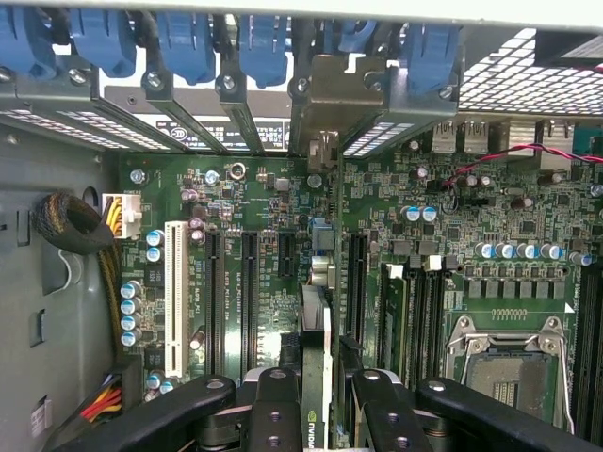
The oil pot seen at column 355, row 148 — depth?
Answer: This photo doesn't show any oil pot.
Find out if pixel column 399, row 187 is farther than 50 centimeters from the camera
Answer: no
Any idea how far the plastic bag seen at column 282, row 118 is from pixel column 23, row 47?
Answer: I don't see a plastic bag.
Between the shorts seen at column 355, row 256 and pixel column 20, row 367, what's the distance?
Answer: I can't find the shorts in this picture.
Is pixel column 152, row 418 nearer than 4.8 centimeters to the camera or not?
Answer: no
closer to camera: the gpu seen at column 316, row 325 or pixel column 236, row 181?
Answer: the gpu seen at column 316, row 325
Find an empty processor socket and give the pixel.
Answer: column 505, row 362
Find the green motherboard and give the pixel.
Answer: column 264, row 187
